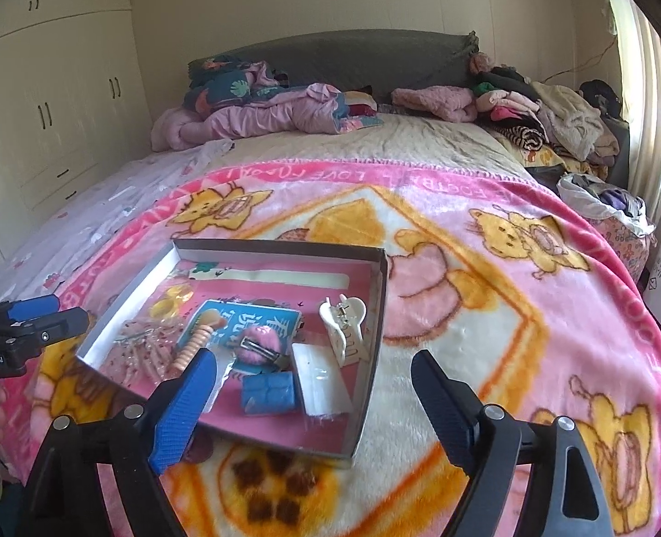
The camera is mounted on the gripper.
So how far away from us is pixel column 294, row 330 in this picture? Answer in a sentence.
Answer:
It's 27.4 cm away.
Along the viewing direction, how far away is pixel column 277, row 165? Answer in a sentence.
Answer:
I'd estimate 67.4 cm.
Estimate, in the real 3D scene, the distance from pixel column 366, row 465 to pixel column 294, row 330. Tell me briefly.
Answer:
Looks like 14.7 cm.
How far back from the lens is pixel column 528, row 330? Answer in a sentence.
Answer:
Its depth is about 24.6 cm.
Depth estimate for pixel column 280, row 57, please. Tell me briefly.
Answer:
Close to 158.7 cm.
